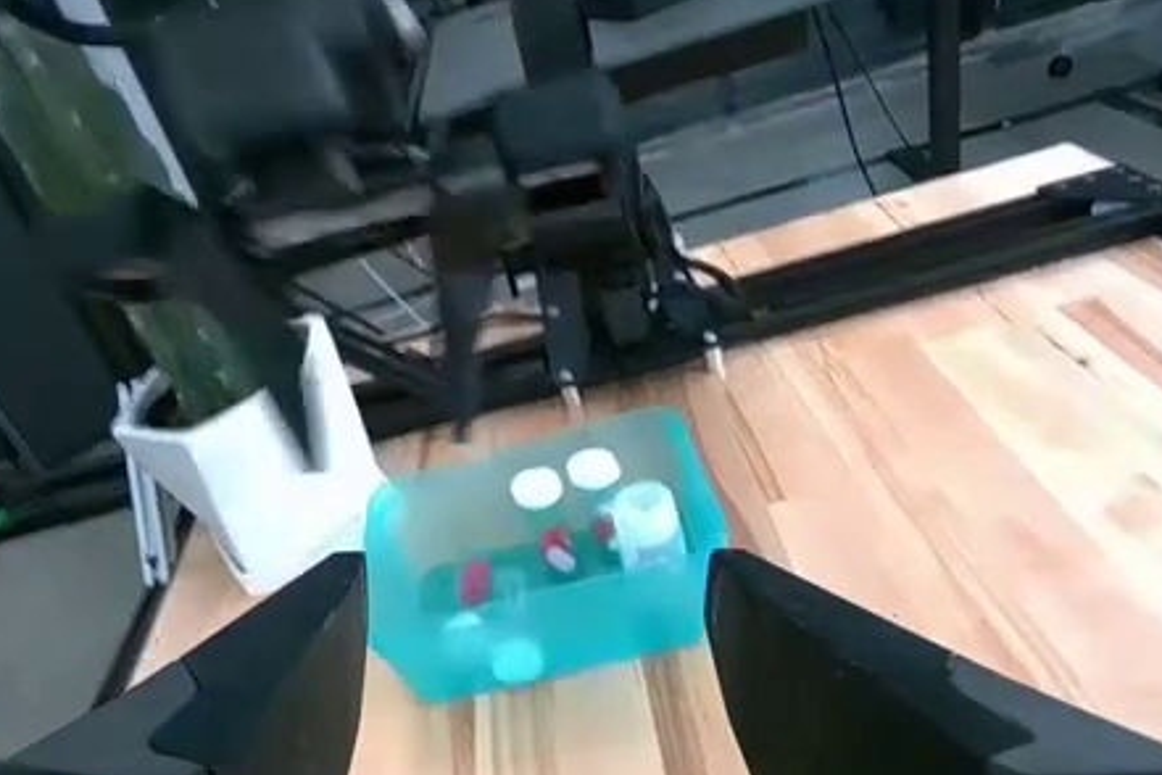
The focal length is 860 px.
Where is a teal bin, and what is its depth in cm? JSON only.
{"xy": [559, 623], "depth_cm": 40.6}
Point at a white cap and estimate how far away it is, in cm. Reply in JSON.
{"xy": [536, 488], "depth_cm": 46.9}
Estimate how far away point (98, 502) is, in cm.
71.4
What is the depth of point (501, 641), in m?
0.411
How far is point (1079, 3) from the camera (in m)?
2.982
